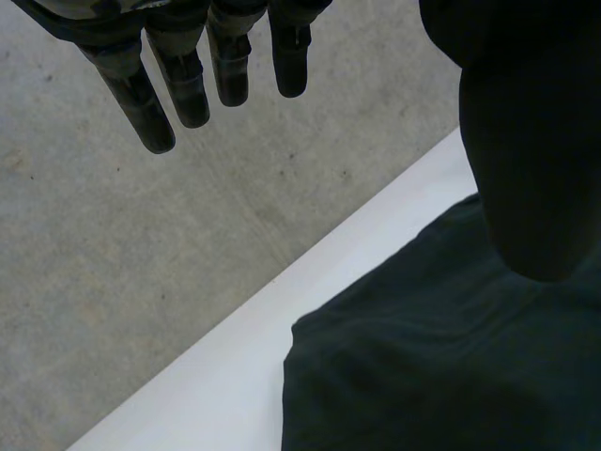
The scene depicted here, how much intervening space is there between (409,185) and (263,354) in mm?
416

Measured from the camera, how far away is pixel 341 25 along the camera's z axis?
76.1 cm

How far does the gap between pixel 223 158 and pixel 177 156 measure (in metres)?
0.079

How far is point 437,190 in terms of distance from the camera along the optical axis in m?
0.564

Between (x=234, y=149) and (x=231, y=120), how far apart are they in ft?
0.177

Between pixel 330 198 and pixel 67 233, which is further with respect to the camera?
pixel 330 198

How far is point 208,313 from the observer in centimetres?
66.5

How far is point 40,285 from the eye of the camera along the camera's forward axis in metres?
0.575

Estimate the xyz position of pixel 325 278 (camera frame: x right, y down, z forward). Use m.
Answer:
(0.035, 0.072, 0.535)

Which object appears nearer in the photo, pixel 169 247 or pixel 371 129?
pixel 169 247

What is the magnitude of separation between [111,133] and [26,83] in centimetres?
13.7

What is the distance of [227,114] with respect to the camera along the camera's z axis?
679 mm

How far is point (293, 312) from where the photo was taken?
49.4cm

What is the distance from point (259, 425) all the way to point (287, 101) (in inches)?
22.84

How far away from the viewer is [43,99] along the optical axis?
577 mm

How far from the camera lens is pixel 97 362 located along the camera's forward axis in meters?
0.603

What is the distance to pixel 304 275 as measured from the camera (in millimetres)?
604

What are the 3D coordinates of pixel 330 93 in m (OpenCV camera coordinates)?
(0.058, -0.277, 0.752)

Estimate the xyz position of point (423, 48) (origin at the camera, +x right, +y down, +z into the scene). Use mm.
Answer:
(279, -411, 835)

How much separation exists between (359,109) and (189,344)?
57.2cm
